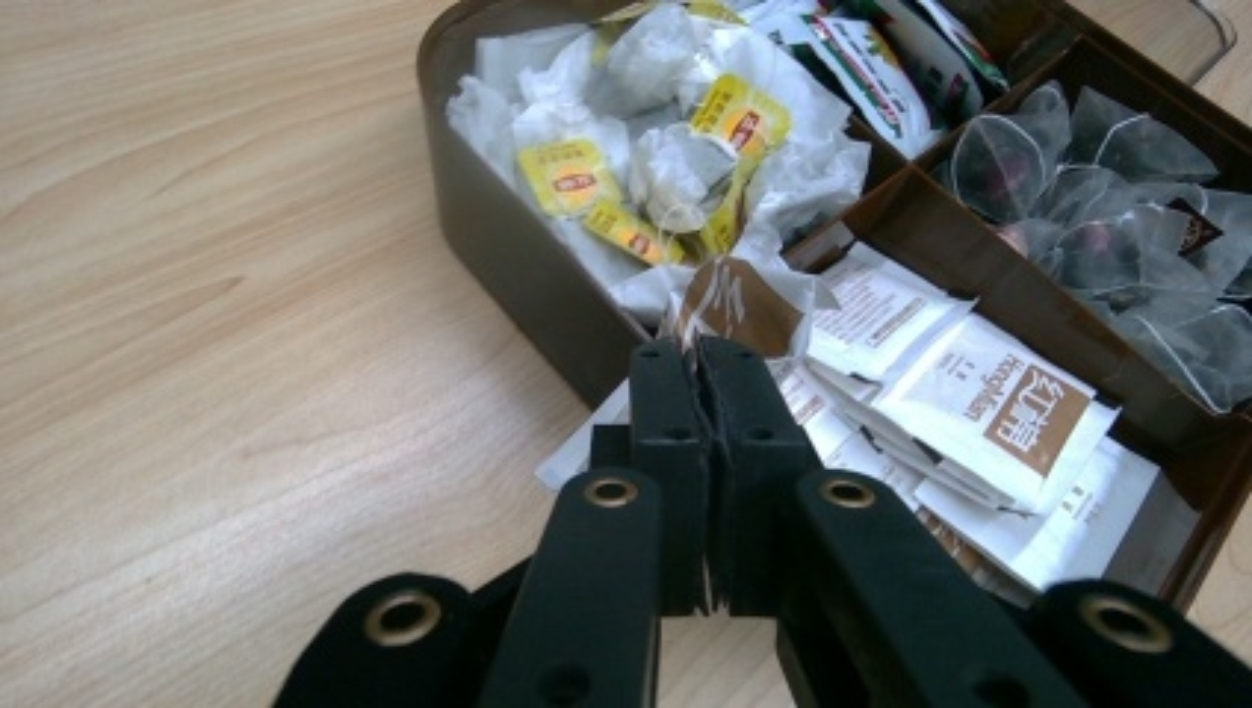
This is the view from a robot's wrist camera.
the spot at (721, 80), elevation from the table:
5.2 centimetres
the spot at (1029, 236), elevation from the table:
4.3 centimetres
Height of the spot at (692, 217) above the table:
5.2 centimetres
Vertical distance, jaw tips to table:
9.6 centimetres
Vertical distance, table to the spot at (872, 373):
3.7 centimetres
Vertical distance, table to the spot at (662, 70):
5.8 centimetres
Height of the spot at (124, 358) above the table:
0.0 centimetres
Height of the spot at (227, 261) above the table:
0.0 centimetres
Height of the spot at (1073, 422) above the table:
4.3 centimetres
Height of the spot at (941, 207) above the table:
4.9 centimetres
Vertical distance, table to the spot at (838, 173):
5.5 centimetres
